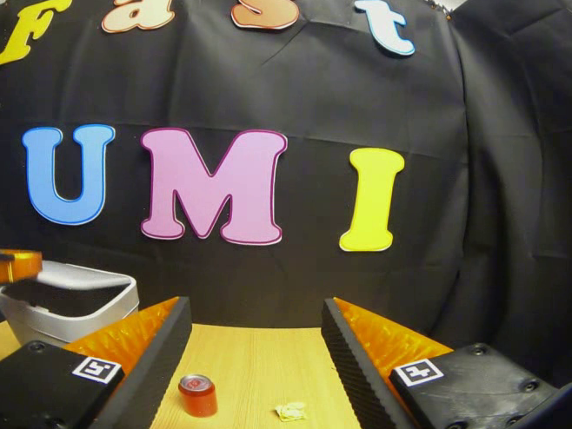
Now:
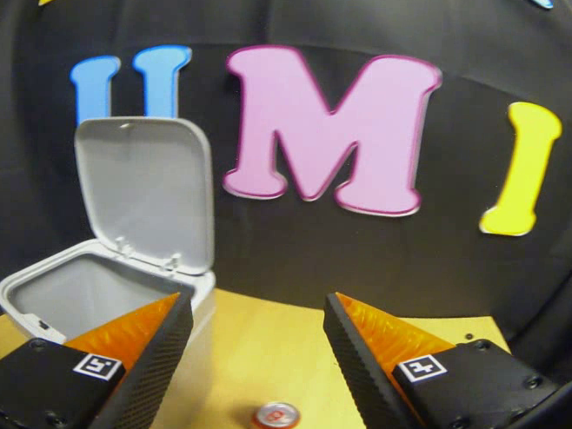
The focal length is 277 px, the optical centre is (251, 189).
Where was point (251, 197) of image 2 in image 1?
[161, 238]
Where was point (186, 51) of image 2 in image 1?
[111, 130]
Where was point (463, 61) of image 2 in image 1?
[310, 124]
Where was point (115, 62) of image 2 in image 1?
[58, 133]
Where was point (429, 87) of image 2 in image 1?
[278, 151]
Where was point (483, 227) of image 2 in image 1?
[343, 246]
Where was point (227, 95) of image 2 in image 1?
[141, 163]
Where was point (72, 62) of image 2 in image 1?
[24, 127]
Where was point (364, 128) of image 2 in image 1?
[235, 184]
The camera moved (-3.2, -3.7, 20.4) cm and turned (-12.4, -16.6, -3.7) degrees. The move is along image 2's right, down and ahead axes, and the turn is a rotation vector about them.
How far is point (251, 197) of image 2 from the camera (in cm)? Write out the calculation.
Same point in image 1: (161, 238)
Lens distortion: too large to triangulate
Depth ≈ 50.4 cm
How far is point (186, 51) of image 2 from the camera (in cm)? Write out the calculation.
Same point in image 1: (111, 130)
Lens distortion: too large to triangulate
Depth ≈ 44.9 cm
